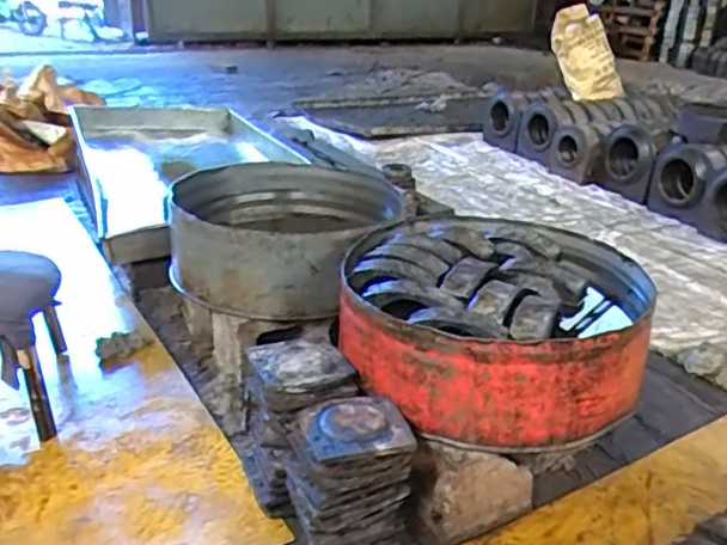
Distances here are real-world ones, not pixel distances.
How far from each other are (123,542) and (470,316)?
2.227 feet

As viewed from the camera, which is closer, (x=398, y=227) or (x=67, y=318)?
(x=398, y=227)

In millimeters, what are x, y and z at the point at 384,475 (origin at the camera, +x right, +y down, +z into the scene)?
(31, 303, 1018)

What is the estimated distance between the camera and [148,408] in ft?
4.716

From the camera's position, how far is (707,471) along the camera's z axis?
1.346 meters

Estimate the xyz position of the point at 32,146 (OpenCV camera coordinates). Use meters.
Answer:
(-1.011, -0.386, 2.081)

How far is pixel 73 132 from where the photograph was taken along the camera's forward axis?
6.692ft

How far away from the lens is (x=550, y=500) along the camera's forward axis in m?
1.251

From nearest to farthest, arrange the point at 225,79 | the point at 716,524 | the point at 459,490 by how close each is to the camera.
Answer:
the point at 716,524 < the point at 459,490 < the point at 225,79

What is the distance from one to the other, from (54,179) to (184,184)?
2.485 feet

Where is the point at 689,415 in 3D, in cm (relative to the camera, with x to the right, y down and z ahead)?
(71.9, 31.5, 150.2)

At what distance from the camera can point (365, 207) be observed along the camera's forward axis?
1.762 meters

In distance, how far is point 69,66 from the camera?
7.272 ft

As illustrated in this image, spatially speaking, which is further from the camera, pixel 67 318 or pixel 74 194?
pixel 74 194

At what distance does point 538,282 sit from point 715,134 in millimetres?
1795

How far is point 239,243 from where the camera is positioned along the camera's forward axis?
4.243 feet

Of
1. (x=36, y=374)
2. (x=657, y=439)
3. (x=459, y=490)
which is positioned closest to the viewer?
(x=459, y=490)

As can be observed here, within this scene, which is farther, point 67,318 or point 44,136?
point 44,136

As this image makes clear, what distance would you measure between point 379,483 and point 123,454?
578 mm

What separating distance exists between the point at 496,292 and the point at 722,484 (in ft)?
2.017

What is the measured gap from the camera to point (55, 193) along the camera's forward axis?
6.716 feet

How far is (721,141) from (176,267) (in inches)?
85.86

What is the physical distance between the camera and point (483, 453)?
1.088 m
